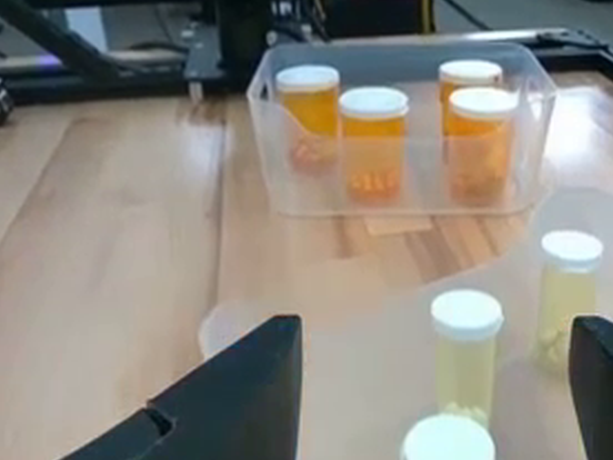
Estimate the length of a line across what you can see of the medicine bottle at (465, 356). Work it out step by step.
Real size ~ 2.2 cm
Edges: (438, 356), (496, 356)
Size in the image = 496 - 438 = 58 px
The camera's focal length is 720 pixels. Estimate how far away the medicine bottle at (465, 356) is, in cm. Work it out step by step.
Depth = focal length * real size / size in the image = 720 * 2.2 / 58 = 27.3 cm
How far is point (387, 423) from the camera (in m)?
0.32
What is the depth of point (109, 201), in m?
0.51
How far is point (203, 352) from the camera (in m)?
0.36
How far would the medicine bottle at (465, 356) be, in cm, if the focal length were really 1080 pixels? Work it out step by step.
Depth = focal length * real size / size in the image = 1080 * 2.2 / 58 = 41.0 cm
